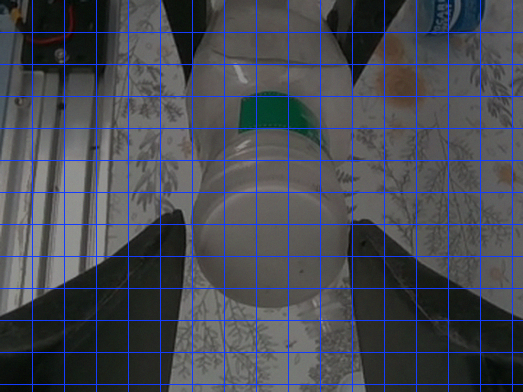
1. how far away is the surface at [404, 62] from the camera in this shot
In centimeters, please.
about 52.1 centimetres
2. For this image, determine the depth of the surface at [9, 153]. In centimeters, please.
about 46.7 centimetres
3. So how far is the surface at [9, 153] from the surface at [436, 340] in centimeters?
about 45.8 centimetres
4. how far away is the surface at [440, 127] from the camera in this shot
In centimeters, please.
about 50.2 centimetres
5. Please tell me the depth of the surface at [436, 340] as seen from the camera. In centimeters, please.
about 7.3 centimetres
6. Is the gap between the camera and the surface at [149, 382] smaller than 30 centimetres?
yes
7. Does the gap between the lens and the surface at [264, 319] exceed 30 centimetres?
yes
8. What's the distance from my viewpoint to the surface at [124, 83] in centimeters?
about 49.4 centimetres
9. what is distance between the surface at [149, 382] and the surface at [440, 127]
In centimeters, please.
about 44.3 centimetres
